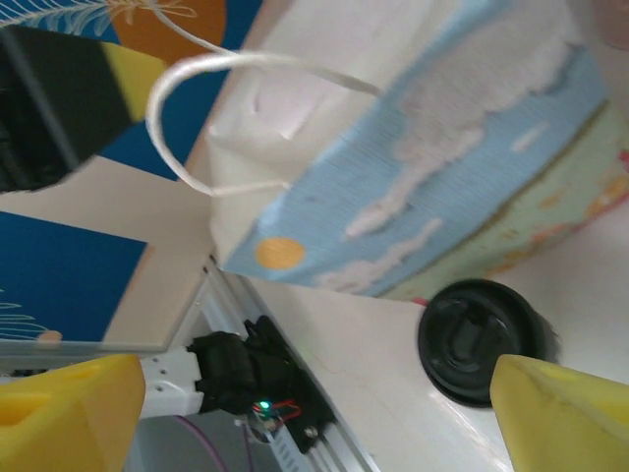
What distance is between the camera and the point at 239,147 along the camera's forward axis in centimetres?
26.2

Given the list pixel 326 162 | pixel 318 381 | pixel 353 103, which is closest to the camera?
pixel 326 162

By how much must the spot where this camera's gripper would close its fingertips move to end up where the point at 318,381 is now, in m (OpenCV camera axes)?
(0.007, 0.155, 0.409)

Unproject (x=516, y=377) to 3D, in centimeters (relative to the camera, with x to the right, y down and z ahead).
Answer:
(4.5, 3.1, 8.4)

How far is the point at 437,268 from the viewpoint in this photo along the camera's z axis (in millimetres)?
298

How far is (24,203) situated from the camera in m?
0.542

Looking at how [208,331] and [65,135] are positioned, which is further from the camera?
[208,331]

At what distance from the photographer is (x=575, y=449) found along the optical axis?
0.066 metres

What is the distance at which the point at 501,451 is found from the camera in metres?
0.337

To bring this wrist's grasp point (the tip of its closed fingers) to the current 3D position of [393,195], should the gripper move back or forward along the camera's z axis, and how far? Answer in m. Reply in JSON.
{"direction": "forward", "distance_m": 0.117}

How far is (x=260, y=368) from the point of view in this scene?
0.484 m

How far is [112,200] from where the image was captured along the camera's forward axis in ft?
1.985

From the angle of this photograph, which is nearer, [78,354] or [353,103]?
[353,103]

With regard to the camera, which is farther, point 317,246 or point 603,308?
point 603,308

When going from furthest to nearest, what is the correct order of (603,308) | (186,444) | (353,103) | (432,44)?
(186,444) > (603,308) > (353,103) > (432,44)

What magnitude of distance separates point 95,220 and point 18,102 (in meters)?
0.501

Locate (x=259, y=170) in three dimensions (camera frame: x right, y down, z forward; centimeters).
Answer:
(-3.3, -4.1, 24.3)

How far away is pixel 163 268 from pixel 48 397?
69.0cm

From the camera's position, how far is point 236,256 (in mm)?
227

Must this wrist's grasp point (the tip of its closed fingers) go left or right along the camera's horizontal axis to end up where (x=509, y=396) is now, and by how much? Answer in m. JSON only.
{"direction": "right", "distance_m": 0.043}

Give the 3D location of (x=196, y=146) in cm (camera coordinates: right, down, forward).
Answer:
(-18.9, -14.6, 62.7)

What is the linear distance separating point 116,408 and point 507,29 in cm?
18.8

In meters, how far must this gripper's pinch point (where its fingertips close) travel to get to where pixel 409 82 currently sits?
0.125

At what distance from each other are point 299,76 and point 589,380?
227mm

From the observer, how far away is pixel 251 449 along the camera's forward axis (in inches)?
22.17

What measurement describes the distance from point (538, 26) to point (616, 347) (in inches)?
10.42

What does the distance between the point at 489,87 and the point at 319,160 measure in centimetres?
8.6
